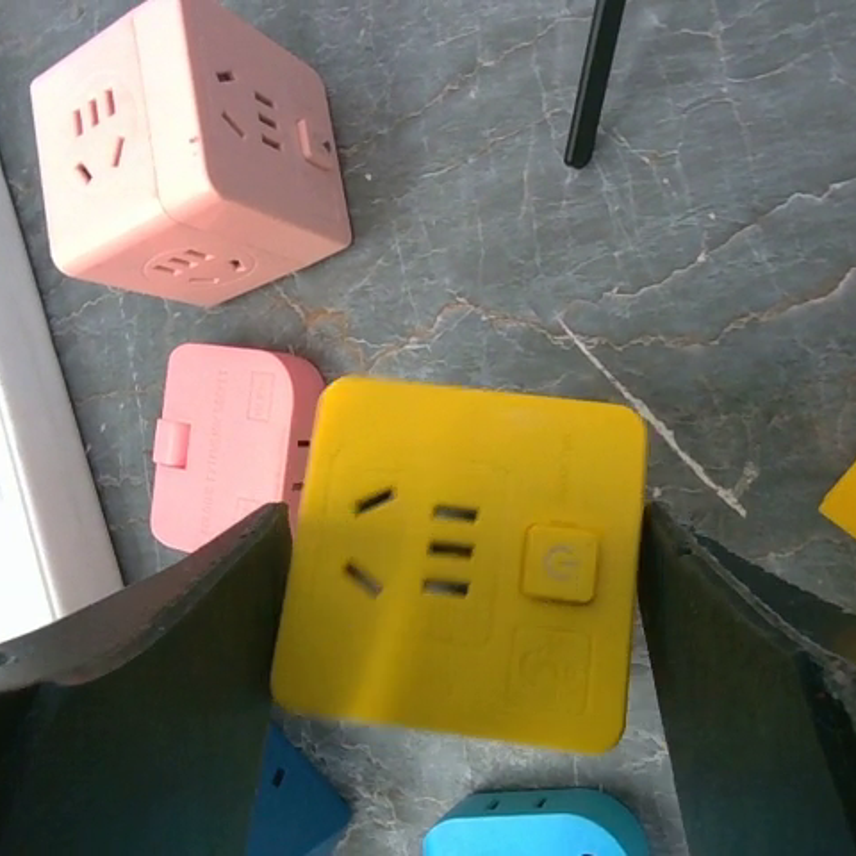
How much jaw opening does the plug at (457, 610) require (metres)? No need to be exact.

0.06 m

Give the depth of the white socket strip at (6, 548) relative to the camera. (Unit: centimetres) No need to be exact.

26 cm

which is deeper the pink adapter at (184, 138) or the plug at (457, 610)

the pink adapter

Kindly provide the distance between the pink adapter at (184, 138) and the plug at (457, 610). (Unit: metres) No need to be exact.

0.13 m

